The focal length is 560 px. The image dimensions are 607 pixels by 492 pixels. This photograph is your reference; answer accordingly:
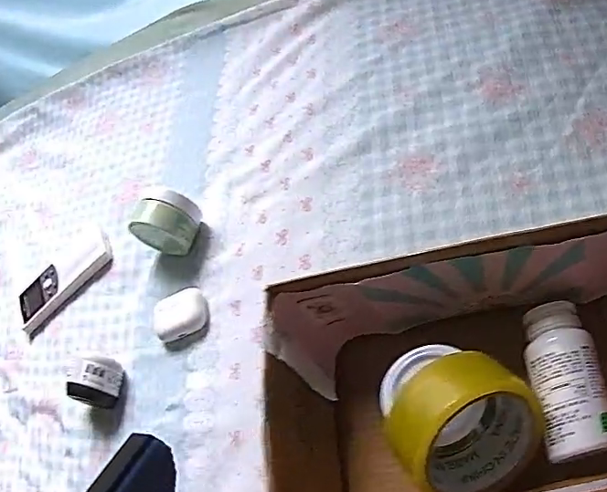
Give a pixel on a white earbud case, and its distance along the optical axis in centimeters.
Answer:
(182,316), 52.6 centimeters

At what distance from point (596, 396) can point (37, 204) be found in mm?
743

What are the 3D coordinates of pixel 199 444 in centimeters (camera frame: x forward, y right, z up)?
(47.2, -9.7, -17.3)

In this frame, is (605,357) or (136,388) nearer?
(605,357)

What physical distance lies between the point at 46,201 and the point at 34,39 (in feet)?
2.038

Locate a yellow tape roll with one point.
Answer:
(463, 425)

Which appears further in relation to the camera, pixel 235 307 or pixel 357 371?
pixel 235 307

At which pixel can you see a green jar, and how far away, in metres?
(168, 222), 0.542 metres

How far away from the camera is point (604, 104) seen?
0.452 meters

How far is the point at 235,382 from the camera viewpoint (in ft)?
1.591

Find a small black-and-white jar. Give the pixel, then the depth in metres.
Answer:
[95, 382], 0.506 metres

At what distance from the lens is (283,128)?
604 mm

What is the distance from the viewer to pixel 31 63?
1.191 m

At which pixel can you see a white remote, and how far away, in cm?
(66, 279), 62.5 cm

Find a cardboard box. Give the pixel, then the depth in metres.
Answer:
(308,444), 0.372 metres

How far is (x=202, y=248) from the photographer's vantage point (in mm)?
576

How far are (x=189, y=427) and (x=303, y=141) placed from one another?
30.6 cm

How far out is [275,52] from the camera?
0.675m

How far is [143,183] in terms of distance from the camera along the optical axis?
26.12 inches

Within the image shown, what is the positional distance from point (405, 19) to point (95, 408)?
0.548 m

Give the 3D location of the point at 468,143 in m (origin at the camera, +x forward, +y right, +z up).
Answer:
(0.491, 0.148, 0.095)

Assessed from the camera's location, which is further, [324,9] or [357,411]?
[324,9]

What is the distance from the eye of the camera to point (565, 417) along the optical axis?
1.021 ft
